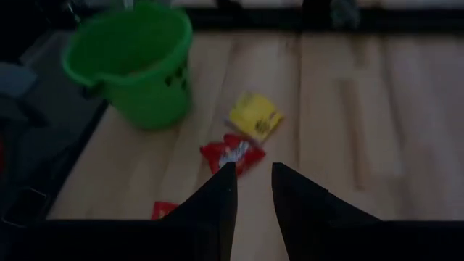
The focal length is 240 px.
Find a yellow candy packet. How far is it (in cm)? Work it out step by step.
Pixel: (255, 117)
Edges: (237, 102), (272, 129)
Size in pixels = √((272 − 237)² + (129 − 102)²) = 44 px
Actual size ≈ 7.1 cm
Depth = focal length × actual size ÷ size in pixels = 240 × 7.1 ÷ 44 = 38.7 cm
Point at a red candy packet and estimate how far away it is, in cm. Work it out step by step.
Pixel: (237, 151)
Edges: (210, 167), (252, 142)
Size in pixels = √((252 − 210)² + (167 − 142)²) = 49 px
Actual size ≈ 6.9 cm
Depth = focal length × actual size ÷ size in pixels = 240 × 6.9 ÷ 49 = 33.8 cm
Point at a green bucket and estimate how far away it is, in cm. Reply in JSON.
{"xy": [126, 55], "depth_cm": 37.1}
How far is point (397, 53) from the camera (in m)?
0.43
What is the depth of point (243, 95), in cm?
38.5
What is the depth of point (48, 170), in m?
0.33
